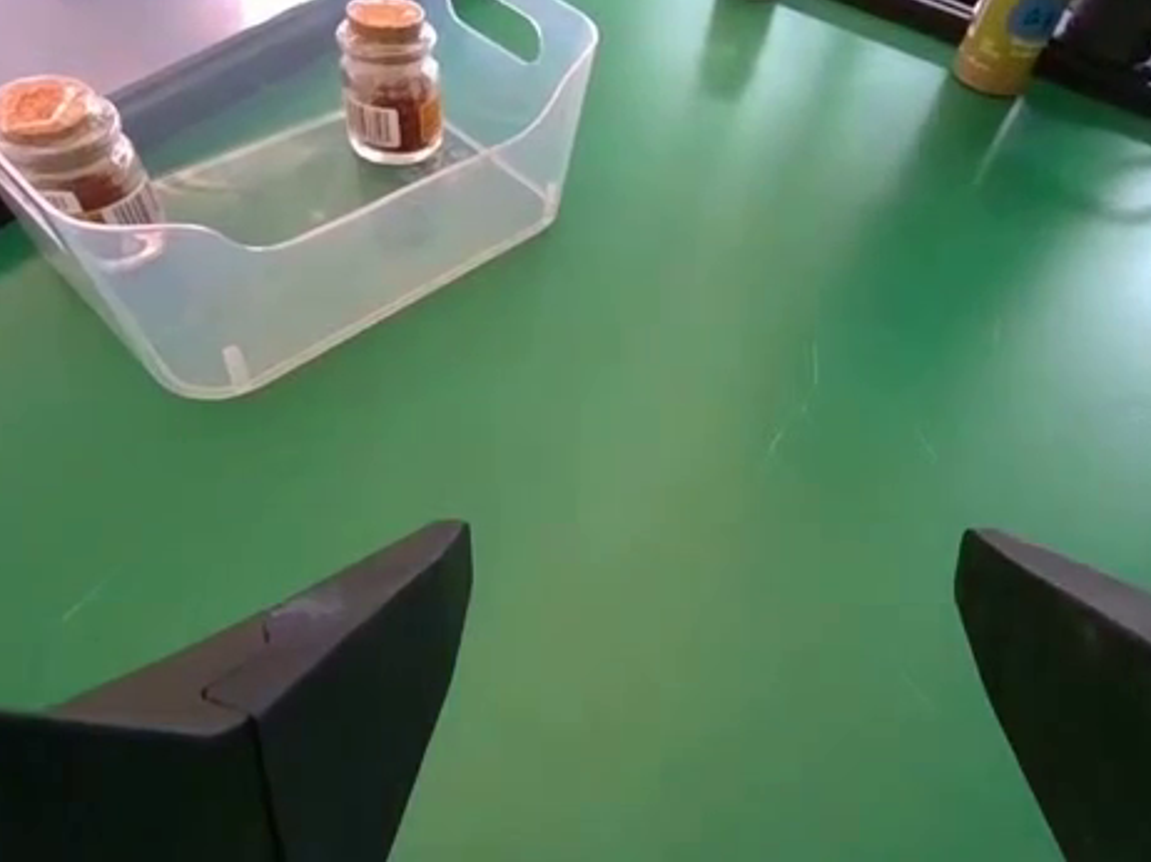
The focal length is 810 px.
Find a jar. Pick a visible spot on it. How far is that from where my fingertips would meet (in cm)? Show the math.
Where the fingertips would meet: pixel (702, 564), depth ≈ 11.0 cm
Jar: pixel (384, 31), depth ≈ 31.4 cm
Forward = object depth - fingertip depth = 31.4 - 11.0 = 20.4 cm
Right of the fingertips ≈ -10.5 cm
Down from the fingertips ≈ -17.2 cm
Total distance = √(forward² + right² + down²) = √(20.4² + (-10.5)² + (-17.2)²) = 28.7 cm
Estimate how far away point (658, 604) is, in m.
0.25
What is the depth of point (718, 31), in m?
0.48
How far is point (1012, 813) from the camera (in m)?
0.23
